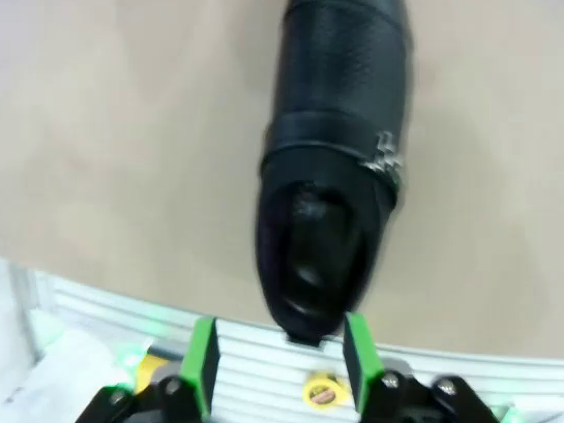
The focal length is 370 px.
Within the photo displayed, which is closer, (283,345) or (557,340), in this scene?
(557,340)

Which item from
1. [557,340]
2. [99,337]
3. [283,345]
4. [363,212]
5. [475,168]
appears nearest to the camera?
[363,212]

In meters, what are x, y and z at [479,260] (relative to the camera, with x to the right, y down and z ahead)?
(0.163, 0.038, 0.279)

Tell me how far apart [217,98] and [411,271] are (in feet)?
0.668

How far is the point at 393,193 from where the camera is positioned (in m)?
0.202

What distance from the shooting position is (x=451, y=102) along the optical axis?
24.6 centimetres

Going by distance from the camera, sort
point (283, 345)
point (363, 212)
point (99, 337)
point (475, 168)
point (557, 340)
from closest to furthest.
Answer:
point (363, 212)
point (475, 168)
point (557, 340)
point (283, 345)
point (99, 337)

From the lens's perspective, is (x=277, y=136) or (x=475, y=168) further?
(x=475, y=168)

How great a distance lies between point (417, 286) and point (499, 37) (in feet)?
0.686

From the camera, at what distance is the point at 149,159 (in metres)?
0.295

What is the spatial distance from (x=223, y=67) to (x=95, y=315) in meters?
0.461

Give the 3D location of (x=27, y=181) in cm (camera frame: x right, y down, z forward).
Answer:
(-25.9, -3.4, 32.3)

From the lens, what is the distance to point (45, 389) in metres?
0.415

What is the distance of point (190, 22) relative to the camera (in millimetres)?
256

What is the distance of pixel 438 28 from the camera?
23.1 centimetres

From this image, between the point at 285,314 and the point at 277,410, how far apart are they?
0.413 meters

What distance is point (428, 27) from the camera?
0.232m

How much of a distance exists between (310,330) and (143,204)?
0.185m

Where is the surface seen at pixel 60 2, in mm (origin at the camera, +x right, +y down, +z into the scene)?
(-198, -192, 261)

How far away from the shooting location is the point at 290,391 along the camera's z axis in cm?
51.8

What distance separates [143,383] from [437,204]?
1.498 feet

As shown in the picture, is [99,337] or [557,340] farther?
[99,337]

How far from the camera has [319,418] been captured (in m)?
0.528
